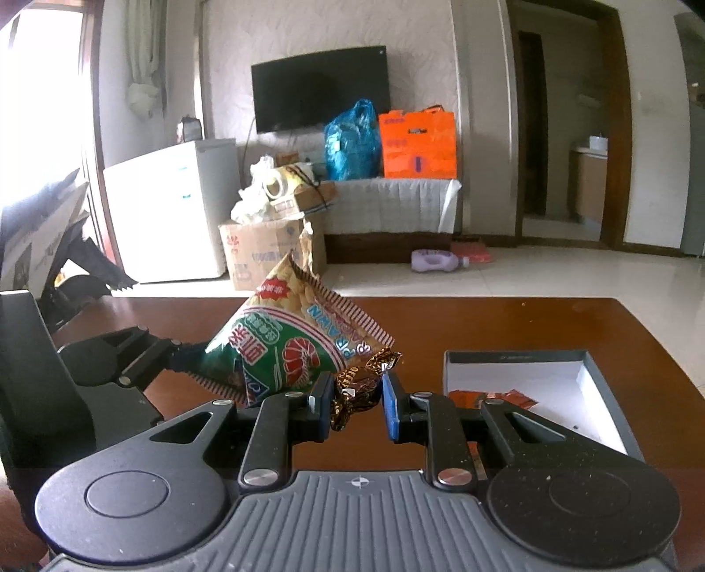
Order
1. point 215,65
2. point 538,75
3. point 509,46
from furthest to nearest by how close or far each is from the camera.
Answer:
point 538,75 → point 215,65 → point 509,46

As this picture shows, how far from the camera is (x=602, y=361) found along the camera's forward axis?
1.220 feet

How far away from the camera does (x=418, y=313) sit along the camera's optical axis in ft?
1.78

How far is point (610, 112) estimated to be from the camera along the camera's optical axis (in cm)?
192.3

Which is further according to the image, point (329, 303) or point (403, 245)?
point (403, 245)

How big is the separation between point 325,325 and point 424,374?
0.19m

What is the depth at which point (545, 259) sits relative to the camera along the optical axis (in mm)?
2125

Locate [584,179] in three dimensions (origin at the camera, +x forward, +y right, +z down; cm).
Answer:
(286.9, 250.5, -135.6)

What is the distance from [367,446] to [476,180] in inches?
92.62

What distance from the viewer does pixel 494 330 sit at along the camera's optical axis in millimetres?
478

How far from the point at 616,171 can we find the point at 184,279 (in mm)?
3702

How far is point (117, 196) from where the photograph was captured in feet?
6.38

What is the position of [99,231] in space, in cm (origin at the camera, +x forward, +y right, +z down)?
(209.2, -218.1, -58.2)

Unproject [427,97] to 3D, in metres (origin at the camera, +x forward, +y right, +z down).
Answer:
(2.044, 0.499, -1.481)

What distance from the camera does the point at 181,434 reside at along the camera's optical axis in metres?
0.07

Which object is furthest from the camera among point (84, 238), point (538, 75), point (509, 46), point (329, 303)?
point (538, 75)

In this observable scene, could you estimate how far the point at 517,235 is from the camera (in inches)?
92.80

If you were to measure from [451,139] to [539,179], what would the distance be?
233.5cm

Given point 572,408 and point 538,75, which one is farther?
point 538,75

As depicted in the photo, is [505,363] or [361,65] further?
[361,65]

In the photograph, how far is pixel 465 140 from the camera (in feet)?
6.94

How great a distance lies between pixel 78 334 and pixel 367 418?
0.64 metres

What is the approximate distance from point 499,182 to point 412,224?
2.788ft
